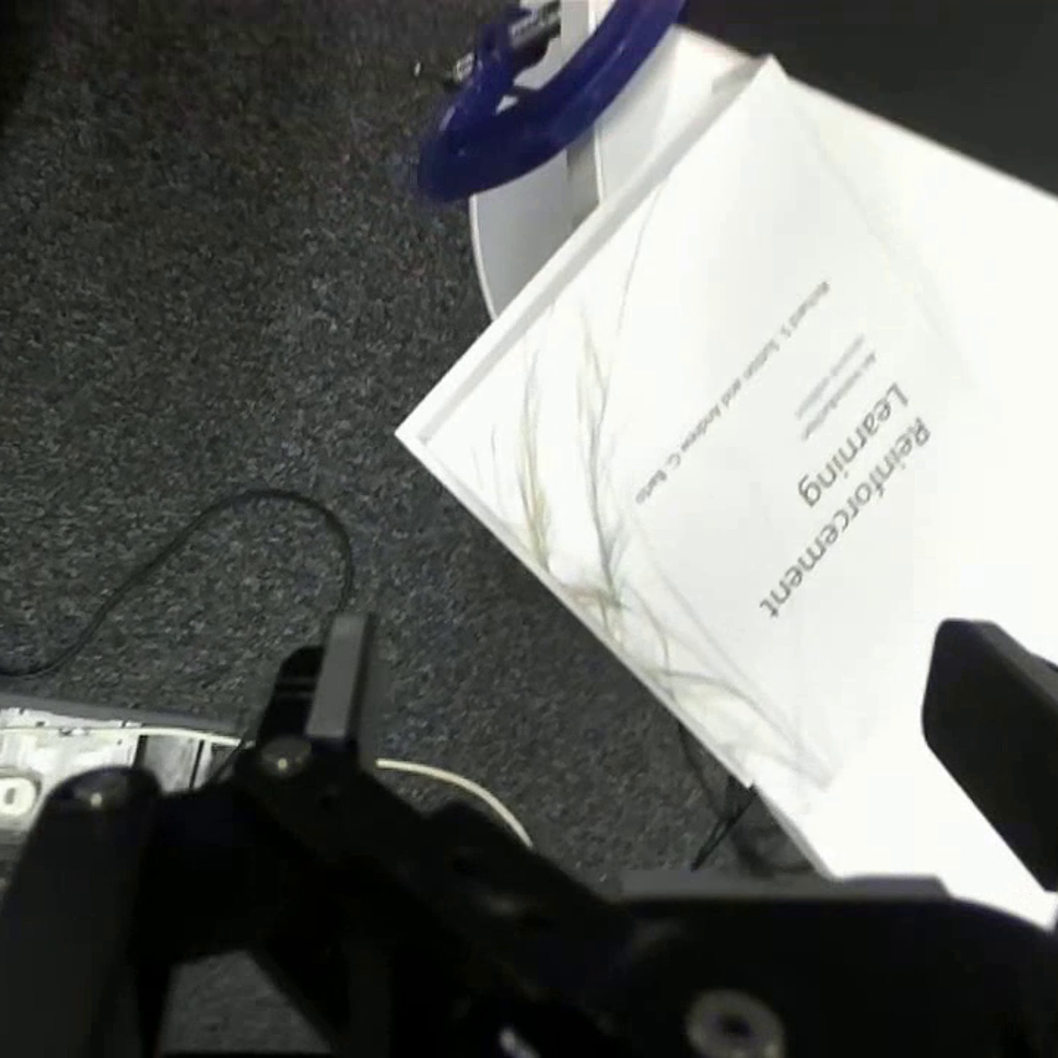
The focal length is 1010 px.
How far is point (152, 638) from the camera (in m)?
1.08
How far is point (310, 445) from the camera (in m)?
1.09
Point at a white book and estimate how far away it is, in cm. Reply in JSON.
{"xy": [692, 423], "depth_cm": 36.2}
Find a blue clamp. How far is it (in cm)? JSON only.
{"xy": [490, 144], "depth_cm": 39.6}
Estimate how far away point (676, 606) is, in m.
0.37
